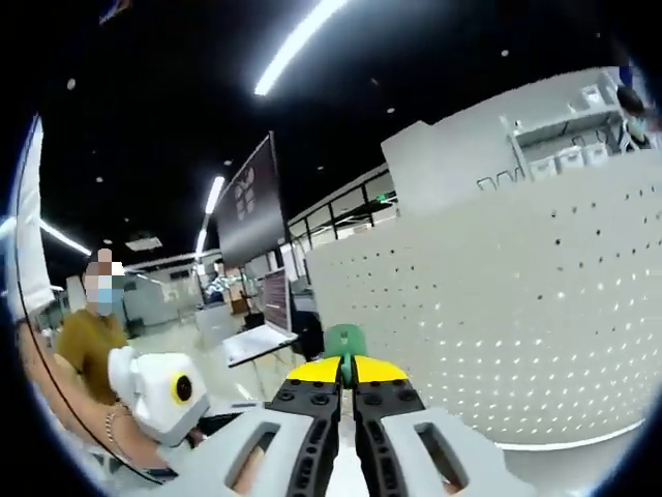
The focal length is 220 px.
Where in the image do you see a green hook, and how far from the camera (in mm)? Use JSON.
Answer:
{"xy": [344, 340], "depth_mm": 117}

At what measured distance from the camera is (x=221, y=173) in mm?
2696

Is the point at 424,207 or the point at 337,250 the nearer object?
the point at 337,250

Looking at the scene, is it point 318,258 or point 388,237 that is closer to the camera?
point 388,237

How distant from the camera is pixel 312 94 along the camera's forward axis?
1.86 meters

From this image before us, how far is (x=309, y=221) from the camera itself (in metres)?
5.13

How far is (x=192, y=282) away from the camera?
4532mm

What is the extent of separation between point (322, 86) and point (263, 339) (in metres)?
2.29

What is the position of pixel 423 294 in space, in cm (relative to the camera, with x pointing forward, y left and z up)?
(26.1, -10.1, -5.1)

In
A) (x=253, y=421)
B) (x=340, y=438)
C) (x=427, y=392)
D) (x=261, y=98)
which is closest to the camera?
(x=253, y=421)

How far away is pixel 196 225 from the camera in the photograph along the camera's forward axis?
3.96m

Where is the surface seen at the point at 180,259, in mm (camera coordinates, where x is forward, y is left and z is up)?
(4486, 4188, -124)

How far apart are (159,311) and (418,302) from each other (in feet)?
20.23

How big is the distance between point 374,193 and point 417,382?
12.580 ft

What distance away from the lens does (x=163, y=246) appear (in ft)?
14.10

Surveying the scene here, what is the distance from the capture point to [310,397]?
67mm

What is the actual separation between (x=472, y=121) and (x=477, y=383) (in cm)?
294.7

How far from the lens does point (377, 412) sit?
0.197 ft
